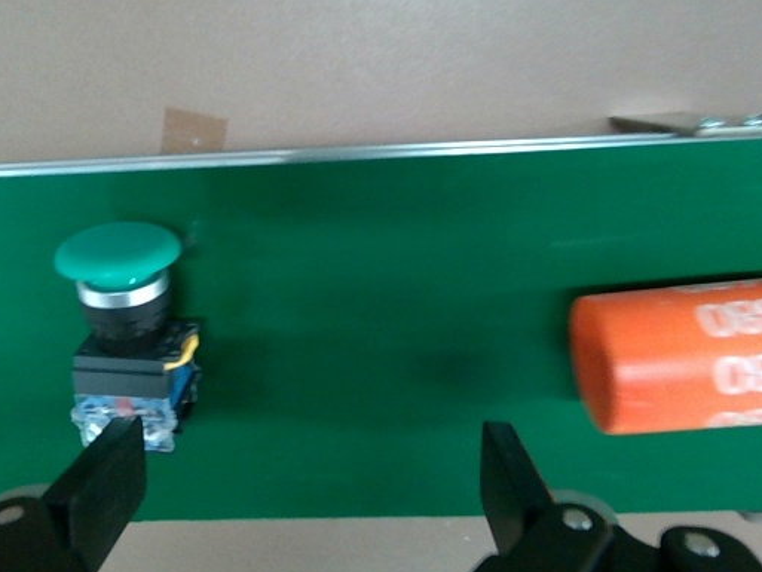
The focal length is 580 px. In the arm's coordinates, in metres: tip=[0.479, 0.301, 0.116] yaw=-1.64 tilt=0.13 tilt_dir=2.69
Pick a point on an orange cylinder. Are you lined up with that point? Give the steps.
Orange cylinder: pixel (730, 354)
Where the gripper would land: (331, 357)
Offset right in the picture: about 0.125 m
Offset up in the picture: about 0.016 m
Picture right, in the arm's axes = (cos(yaw), sin(yaw)) = (cos(-1.64), sin(-1.64)) = (-0.069, -0.998)
Picture up, in the arm's axes = (-sin(yaw), cos(yaw)) = (0.998, -0.069)
Move = offset right * picture right + offset up * picture up = 0.125 * (-0.069, -0.998) + 0.016 * (0.998, -0.069) = (0.007, -0.126) m
New position = tip + move = (0.479, 0.301) + (0.007, -0.126) = (0.486, 0.175) m
Length of the move = sqrt(0.007^2 + (-0.126)^2) = 0.126 m
Lined up (within 0.02 m)? 0.126 >= 0.02, so no
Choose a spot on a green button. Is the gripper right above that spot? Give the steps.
Green button: pixel (119, 254)
Where the gripper would land: (331, 357)
Offset right in the picture: about -0.067 m
Offset up in the picture: about 0.043 m
Picture right, in the arm's axes = (cos(yaw), sin(yaw)) = (cos(-1.64), sin(-1.64)) = (-0.069, -0.998)
Picture up, in the arm's axes = (-sin(yaw), cos(yaw)) = (0.998, -0.069)
Move = offset right * picture right + offset up * picture up = -0.067 * (-0.069, -0.998) + 0.043 * (0.998, -0.069) = (0.048, 0.064) m
New position = tip + move = (0.479, 0.301) + (0.048, 0.064) = (0.527, 0.365) m
Length of the move = sqrt(0.048^2 + 0.064^2) = 0.080 m
Lined up (within 0.02 m)? 0.080 >= 0.02, so no
